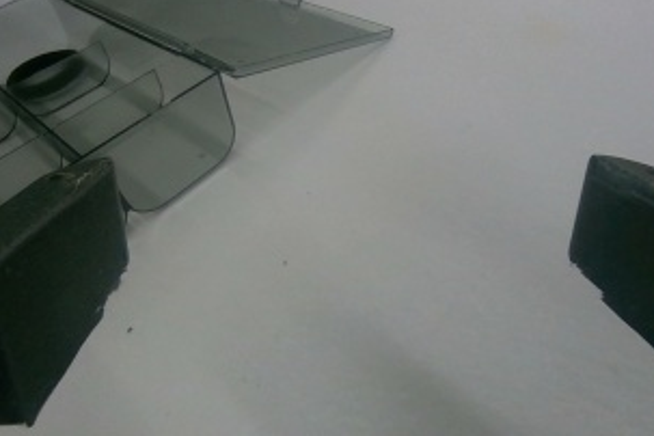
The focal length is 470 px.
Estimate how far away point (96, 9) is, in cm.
26.0
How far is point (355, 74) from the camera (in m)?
0.262
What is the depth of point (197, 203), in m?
0.206
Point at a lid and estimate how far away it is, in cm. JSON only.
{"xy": [242, 29], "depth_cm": 31.3}
